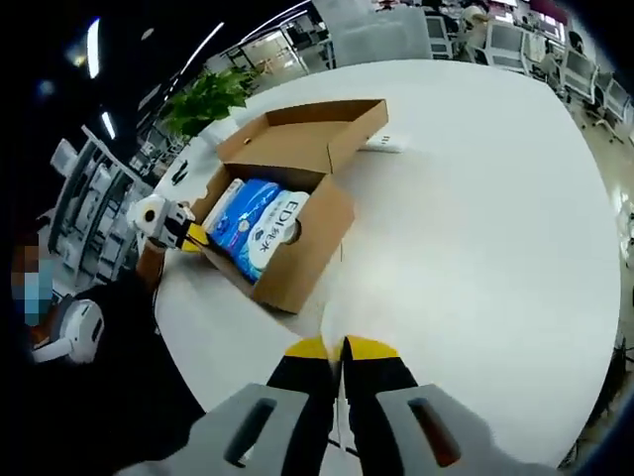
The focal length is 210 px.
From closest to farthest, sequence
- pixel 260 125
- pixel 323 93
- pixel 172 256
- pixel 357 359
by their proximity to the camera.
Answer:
pixel 357 359, pixel 260 125, pixel 172 256, pixel 323 93

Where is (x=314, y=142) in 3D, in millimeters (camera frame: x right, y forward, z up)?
(-26, 290, 152)

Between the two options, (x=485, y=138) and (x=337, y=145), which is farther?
(x=485, y=138)

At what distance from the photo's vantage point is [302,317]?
25.4 centimetres

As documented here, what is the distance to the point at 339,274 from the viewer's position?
0.260 metres

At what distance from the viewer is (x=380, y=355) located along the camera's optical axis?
0.083 metres

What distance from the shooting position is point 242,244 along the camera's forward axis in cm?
27.8

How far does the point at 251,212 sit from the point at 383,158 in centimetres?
23.1

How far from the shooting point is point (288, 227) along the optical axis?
243 millimetres

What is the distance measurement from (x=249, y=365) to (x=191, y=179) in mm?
801

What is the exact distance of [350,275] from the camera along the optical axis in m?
0.254

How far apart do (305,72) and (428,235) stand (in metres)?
5.207

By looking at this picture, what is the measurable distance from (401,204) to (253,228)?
0.671 feet

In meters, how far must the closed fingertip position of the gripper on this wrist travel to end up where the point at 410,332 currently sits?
0.106

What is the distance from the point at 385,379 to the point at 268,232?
0.220m

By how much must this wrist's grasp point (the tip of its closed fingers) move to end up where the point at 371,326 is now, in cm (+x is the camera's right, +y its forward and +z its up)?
(3.3, 8.8, -3.7)

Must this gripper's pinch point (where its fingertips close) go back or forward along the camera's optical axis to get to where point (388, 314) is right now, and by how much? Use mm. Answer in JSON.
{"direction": "forward", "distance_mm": 87}

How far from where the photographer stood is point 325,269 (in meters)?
0.271

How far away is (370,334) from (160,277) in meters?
0.621

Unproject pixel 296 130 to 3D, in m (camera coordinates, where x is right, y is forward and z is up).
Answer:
(-0.066, 0.351, 0.212)

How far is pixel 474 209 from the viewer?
222mm

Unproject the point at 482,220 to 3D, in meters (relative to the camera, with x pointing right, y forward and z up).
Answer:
(0.189, 0.211, 0.028)

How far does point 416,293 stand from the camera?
212mm

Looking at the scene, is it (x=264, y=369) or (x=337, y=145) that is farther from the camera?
(x=264, y=369)

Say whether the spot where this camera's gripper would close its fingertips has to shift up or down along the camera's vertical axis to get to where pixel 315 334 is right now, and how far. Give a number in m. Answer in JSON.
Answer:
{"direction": "down", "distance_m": 0.057}

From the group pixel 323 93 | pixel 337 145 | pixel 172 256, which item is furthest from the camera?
pixel 323 93

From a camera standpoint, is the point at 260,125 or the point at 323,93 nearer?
the point at 260,125
